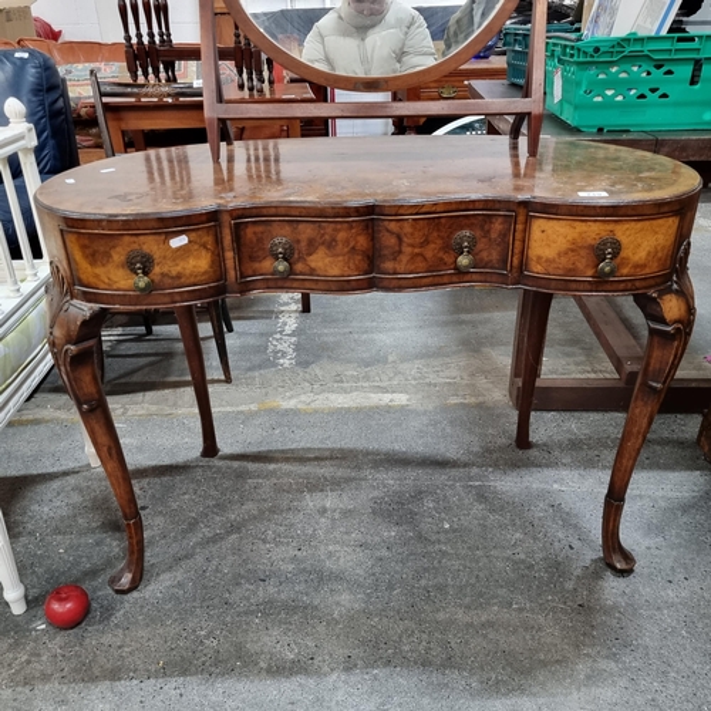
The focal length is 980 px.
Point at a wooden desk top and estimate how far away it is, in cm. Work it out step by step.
Location: (361, 175)
Edge pixels: (43, 186), (686, 169)
Span in the image = √((686 - 43)² + (186 - 169)²) = 643 px
Physical span ≈ 111.8 cm
Distance = focal length · physical span / span in the image = 980 · 111.8 / 643 = 170.4 cm
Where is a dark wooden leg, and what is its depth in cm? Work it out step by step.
Location: (95, 411)
Edge pixels: (56, 272), (135, 587)
Span in the image = √((135 - 56)² + (587 - 272)²) = 325 px
Physical span ≈ 56.7 cm
Distance = focal length · physical span / span in the image = 980 · 56.7 / 325 = 171.0 cm
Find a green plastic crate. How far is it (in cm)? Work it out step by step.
Location: (522, 47)
Edge pixels: (506, 78), (556, 23)
Span in the image = √((556 - 506)² + (78 - 23)²) = 74 px
Physical span ≈ 20.6 cm
Distance = focal length · physical span / span in the image = 980 · 20.6 / 74 = 272.8 cm
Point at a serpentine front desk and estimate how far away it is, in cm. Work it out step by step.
Location: (367, 249)
Edge pixels: (54, 266), (686, 243)
Span in the image = √((686 - 54)² + (266 - 243)²) = 632 px
Physical span ≈ 105.7 cm
Distance = focal length · physical span / span in the image = 980 · 105.7 / 632 = 163.9 cm
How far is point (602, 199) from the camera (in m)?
1.58
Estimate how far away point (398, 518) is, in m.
2.12
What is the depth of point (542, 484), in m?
2.21
